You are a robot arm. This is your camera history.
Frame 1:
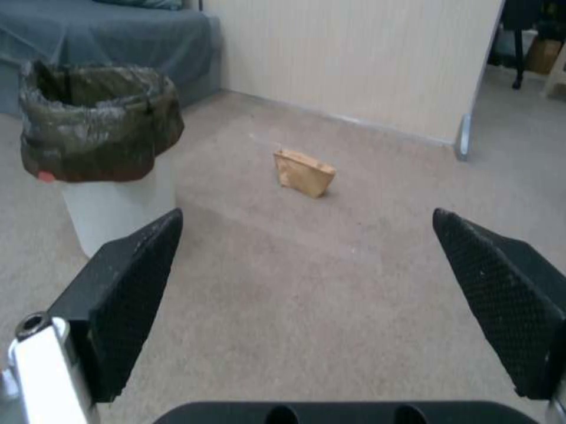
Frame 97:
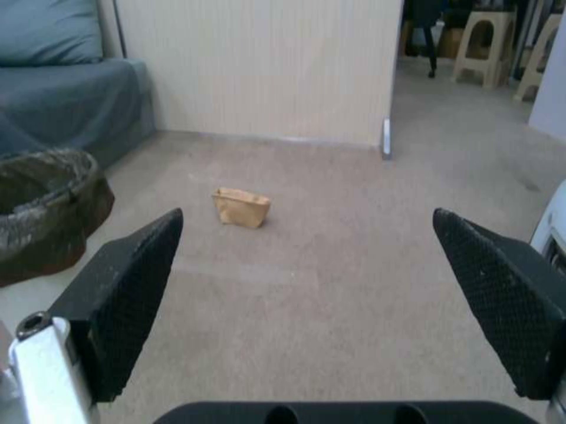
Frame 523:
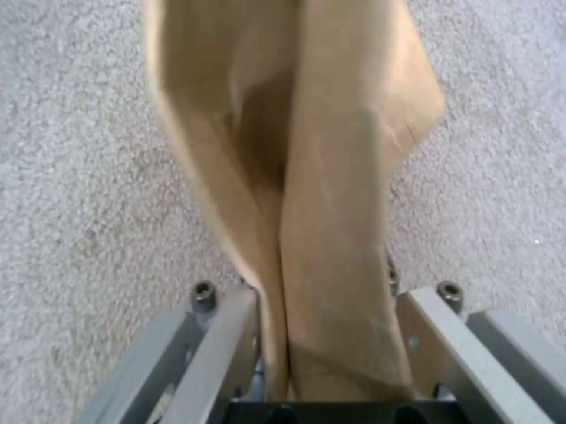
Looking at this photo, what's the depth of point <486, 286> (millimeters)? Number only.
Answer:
186
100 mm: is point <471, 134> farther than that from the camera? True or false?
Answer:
true
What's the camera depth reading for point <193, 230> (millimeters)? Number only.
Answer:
158
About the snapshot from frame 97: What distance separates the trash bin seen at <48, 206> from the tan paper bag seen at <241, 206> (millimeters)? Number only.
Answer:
507
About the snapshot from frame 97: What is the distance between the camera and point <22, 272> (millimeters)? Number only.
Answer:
490
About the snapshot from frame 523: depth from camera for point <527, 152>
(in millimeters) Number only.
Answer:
201
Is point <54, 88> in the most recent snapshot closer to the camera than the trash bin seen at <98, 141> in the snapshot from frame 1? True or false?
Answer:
true
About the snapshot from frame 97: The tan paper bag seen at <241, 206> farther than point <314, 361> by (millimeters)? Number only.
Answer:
337
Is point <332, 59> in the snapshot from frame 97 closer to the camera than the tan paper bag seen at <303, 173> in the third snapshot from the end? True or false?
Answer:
false
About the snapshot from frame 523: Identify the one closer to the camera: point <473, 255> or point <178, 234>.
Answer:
point <178, 234>
